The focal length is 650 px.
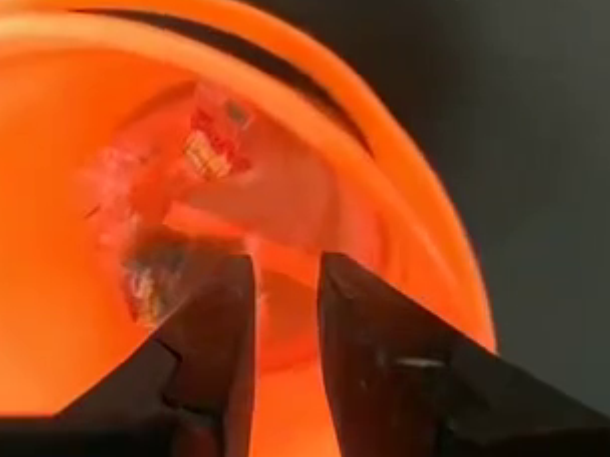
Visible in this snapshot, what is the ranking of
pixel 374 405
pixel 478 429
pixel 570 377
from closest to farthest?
pixel 478 429 < pixel 374 405 < pixel 570 377

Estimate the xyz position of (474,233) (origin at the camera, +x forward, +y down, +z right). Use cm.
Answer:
(21.5, 0.1, 5.3)

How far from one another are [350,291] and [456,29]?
13.3 cm

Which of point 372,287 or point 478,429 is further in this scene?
point 372,287

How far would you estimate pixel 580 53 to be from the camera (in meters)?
0.193

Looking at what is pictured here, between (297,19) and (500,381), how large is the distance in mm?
160

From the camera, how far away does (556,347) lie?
222 millimetres

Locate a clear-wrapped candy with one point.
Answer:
(179,199)

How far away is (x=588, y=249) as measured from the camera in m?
0.211

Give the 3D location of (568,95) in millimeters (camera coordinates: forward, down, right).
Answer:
(198, -39, 76)

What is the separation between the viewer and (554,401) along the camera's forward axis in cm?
6.5

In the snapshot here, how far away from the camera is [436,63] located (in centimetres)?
20.0

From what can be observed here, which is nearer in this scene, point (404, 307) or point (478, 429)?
point (478, 429)

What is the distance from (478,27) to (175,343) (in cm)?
15.8

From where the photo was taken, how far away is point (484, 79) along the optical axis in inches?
7.86

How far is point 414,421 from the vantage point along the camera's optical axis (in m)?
0.069

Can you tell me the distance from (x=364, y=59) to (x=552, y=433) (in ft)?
0.558

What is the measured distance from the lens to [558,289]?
216mm
